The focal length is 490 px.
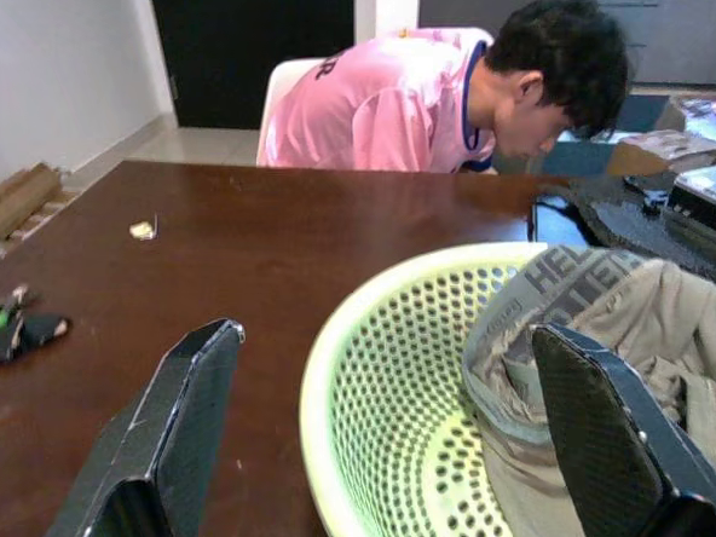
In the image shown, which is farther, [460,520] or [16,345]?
[16,345]

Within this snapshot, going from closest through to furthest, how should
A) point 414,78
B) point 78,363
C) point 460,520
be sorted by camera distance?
point 460,520 < point 78,363 < point 414,78

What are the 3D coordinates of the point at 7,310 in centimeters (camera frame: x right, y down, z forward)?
(-32.5, 3.9, 46.0)

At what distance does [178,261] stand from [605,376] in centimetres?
51.5

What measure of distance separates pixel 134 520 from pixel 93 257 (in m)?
0.55

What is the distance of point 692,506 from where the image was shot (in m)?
0.06

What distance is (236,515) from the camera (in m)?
0.31

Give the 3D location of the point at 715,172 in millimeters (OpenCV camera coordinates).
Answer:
(413, -111, 580)

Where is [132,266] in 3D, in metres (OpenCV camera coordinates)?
(-0.241, -0.002, 0.531)

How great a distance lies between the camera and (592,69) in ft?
2.45

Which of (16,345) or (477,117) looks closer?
(16,345)

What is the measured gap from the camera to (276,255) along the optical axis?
55.3cm

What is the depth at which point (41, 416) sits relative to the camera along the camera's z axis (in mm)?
370

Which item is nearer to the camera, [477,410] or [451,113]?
[477,410]

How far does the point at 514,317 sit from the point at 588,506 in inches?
12.53

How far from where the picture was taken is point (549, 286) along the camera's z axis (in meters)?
0.38

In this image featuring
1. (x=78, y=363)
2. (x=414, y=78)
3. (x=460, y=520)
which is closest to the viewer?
(x=460, y=520)

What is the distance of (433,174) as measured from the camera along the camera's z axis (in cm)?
74.6

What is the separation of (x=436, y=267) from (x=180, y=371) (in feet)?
0.98

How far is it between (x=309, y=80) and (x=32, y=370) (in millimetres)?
707

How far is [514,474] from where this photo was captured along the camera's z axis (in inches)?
12.62

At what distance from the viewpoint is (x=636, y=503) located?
0.07 meters

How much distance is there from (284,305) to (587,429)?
0.41 metres
